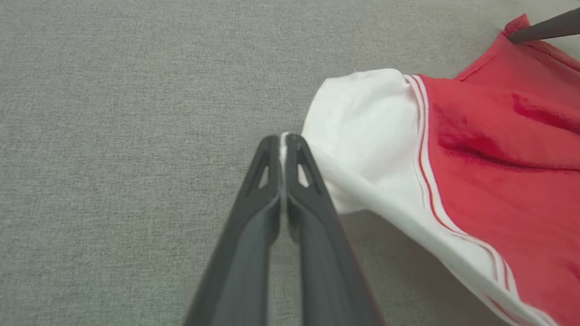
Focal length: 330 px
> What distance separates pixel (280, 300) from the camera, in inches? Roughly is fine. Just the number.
7
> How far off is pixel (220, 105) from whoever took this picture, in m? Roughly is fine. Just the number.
0.22
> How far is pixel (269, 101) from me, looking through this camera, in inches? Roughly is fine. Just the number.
9
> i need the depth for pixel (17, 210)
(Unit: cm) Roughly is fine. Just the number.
16
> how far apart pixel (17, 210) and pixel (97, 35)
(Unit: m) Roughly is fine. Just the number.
0.14
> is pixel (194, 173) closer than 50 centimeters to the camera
yes
